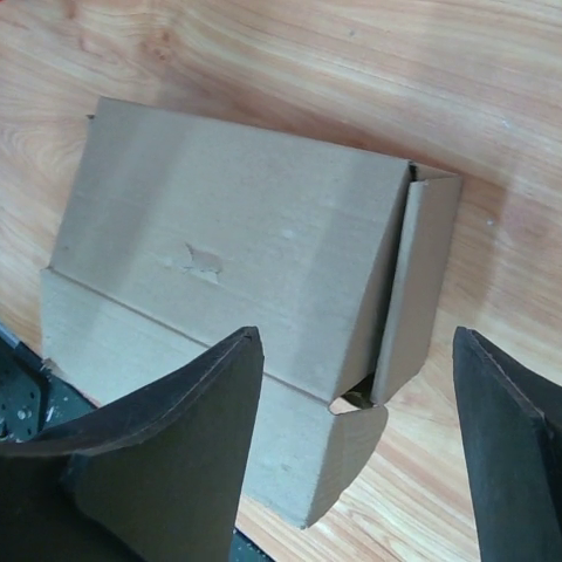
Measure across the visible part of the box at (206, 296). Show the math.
Physical size ≈ 18.6 cm
Endpoints: (55, 248), (421, 364)
Apparent size = sqrt((421 - 55)^2 + (364 - 248)^2) = 384 px
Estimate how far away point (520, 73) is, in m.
0.197
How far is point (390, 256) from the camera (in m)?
0.179
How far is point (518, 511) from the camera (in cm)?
8.6
